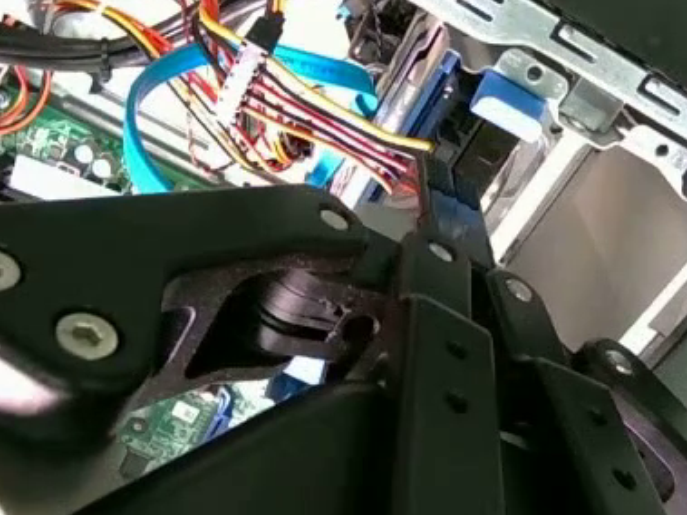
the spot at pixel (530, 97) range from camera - 16.3 centimeters
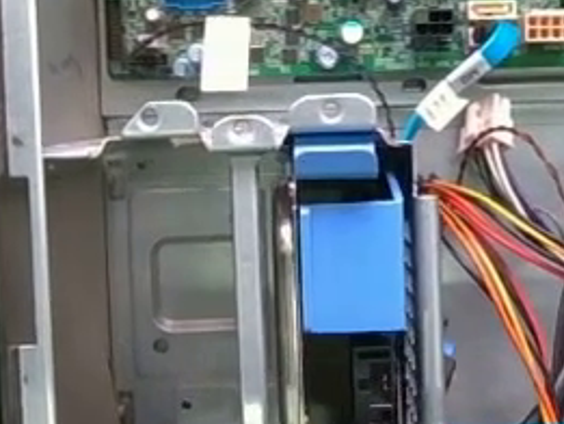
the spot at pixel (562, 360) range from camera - 27.3 centimeters
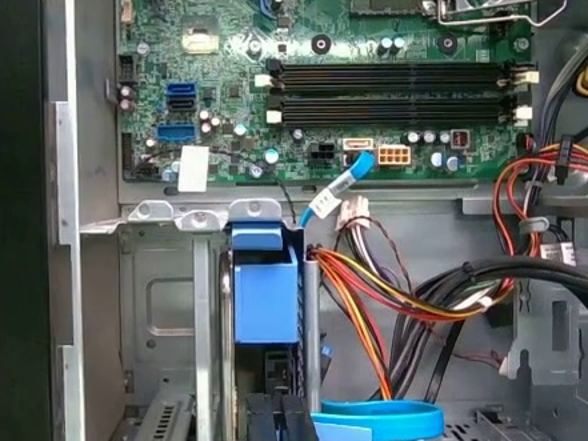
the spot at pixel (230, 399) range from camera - 18.2 centimeters
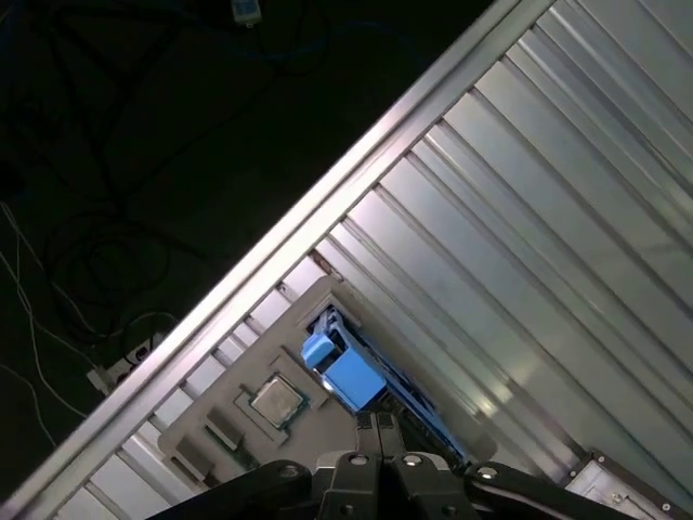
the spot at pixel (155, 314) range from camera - 119.6 centimeters
